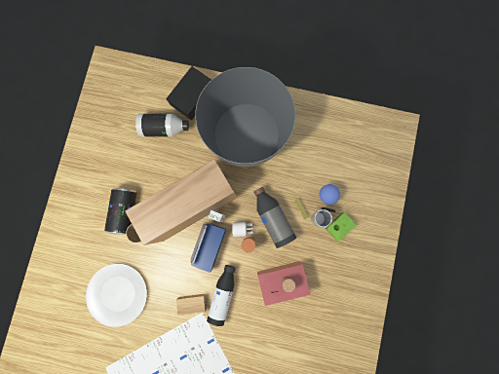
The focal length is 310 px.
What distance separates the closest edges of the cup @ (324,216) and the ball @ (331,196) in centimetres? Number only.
2
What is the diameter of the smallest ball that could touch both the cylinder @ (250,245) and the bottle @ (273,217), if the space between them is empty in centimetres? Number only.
4
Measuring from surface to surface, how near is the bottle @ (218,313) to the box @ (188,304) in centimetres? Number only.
1
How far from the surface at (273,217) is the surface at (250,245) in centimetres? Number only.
9
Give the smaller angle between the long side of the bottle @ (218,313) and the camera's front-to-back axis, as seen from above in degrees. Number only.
20
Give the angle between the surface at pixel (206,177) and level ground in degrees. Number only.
0
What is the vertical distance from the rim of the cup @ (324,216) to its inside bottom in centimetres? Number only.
6
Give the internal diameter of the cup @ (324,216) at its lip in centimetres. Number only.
4
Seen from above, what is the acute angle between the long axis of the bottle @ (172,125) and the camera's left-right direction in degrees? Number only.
1
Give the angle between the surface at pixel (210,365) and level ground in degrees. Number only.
0
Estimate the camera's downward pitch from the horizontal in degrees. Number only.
83
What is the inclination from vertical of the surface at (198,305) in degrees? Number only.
89
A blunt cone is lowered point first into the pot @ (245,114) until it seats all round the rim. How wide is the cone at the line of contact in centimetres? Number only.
24
